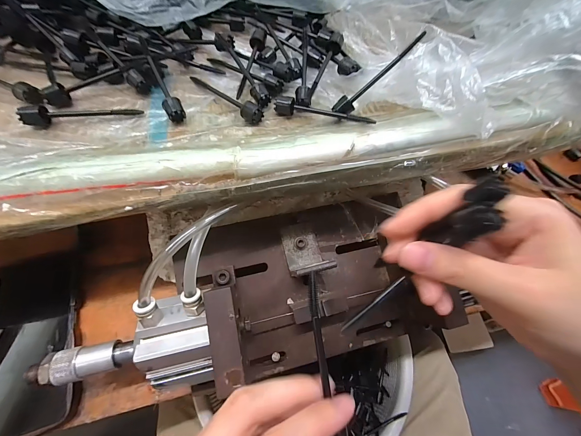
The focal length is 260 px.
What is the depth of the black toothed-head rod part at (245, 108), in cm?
23.2
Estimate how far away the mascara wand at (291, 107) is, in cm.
22.8
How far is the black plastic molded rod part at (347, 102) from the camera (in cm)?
21.7
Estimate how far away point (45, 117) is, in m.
0.205
